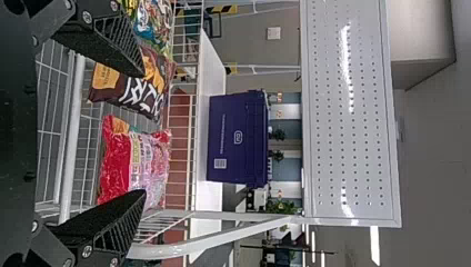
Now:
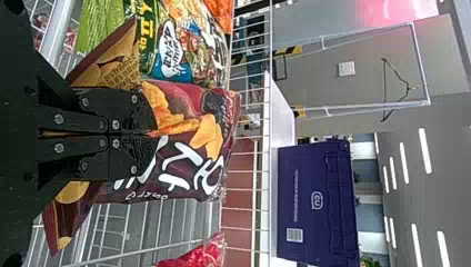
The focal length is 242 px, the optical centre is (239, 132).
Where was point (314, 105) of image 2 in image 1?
[243, 63]
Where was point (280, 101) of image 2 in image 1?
[213, 57]
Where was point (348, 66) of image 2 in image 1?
[275, 31]
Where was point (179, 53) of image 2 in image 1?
[146, 18]
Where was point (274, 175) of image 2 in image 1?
[206, 117]
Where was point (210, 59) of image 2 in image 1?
[163, 22]
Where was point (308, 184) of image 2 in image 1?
[231, 124]
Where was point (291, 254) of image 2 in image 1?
[217, 176]
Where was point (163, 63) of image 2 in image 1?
[138, 24]
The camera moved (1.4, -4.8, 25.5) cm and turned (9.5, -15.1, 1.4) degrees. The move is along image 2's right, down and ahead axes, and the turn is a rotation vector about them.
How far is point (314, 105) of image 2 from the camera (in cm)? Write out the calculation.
Same point in image 1: (243, 63)
Lens distortion: small
With the camera's turn undone = (243, 63) rotated by (-9.5, 15.1, -1.4) degrees = (306, 102)
Shift in x = 306 - 314 = -8 px, too small to triangulate
Depth by eye ~ 210.3 cm
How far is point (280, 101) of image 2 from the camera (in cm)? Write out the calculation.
Same point in image 1: (213, 57)
Lens distortion: small
With the camera's turn undone = (213, 57) rotated by (-9.5, 15.1, -1.4) degrees = (276, 99)
Shift in x = 276 - 280 = -4 px, too small to triangulate
Depth by eye ~ 132.8 cm
